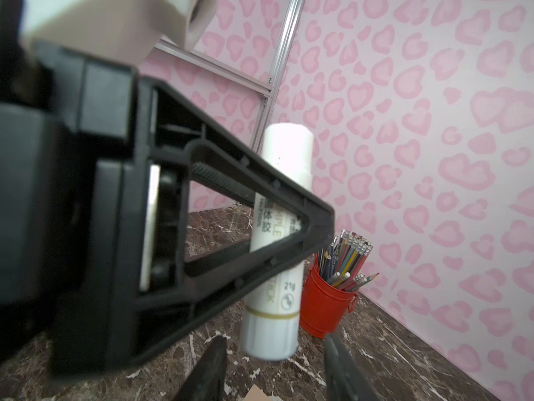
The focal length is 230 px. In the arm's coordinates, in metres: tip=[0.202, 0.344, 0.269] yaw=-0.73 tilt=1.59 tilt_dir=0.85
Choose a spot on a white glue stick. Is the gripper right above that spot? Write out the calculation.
White glue stick: pixel (273, 304)
Going straight down, the gripper lands at: (272, 330)
Error right in the image ~ -0.004 m
Error up in the image ~ -0.001 m
Image right, in the arm's axes = (cos(yaw), sin(yaw)) = (cos(-0.73), sin(-0.73)) = (0.745, -0.667)
Image up, in the arm's axes = (-sin(yaw), cos(yaw)) = (0.667, 0.745)
Move = error right * image right + error up * image up = -0.004 * (0.745, -0.667) + (-0.001) * (0.667, 0.745) = (-0.004, 0.002) m
Target = tip + move = (0.202, 0.344) + (-0.004, 0.002) = (0.198, 0.346) m
Distance to move = sqrt((-0.004)**2 + 0.002**2) = 0.004 m
Lined up (within 0.02 m)? 0.004 < 0.02, so yes
